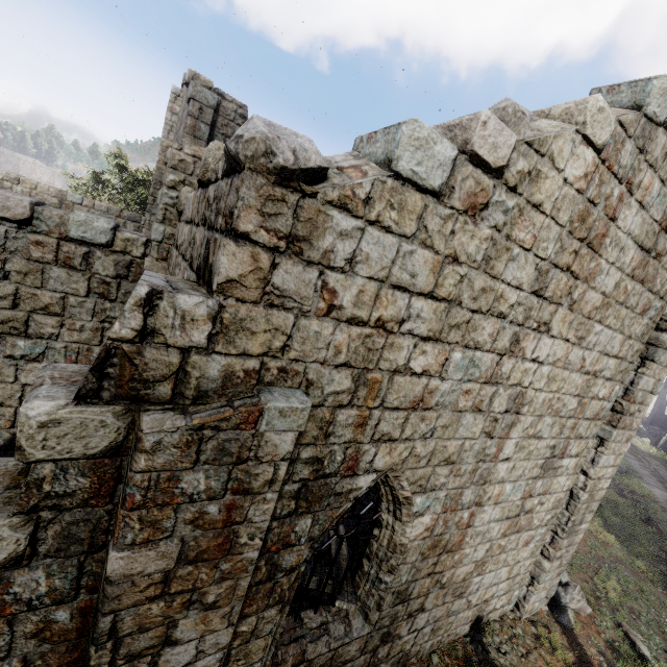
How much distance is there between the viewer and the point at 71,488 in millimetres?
2545

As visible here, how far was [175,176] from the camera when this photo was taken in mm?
6113

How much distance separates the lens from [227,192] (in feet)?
9.05

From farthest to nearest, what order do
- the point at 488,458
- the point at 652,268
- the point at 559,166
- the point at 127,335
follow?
1. the point at 652,268
2. the point at 488,458
3. the point at 559,166
4. the point at 127,335

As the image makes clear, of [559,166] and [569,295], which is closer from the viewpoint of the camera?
[559,166]

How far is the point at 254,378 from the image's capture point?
119 inches

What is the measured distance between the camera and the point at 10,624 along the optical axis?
8.72 feet

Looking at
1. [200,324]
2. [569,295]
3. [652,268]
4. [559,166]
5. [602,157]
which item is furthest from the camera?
[652,268]

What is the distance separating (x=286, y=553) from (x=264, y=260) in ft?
11.5

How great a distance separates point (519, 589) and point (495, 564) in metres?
2.21

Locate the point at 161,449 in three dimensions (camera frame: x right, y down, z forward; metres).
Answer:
(-1.27, 0.85, 2.45)

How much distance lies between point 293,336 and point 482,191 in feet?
8.41

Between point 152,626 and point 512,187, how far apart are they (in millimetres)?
5659

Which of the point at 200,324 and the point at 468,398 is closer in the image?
the point at 200,324

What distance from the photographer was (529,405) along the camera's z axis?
5.83 meters

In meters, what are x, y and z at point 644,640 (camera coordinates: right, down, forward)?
(7.94, 7.83, 8.51)

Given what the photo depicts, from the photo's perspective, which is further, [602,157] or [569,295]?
[569,295]

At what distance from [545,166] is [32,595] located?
21.3 ft

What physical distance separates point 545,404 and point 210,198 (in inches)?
252

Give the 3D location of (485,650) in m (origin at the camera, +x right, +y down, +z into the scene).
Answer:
(3.37, 7.06, 7.42)

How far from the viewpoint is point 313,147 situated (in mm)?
2764

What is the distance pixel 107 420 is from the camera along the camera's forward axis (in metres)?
2.49

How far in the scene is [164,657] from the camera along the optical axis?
10.3 ft
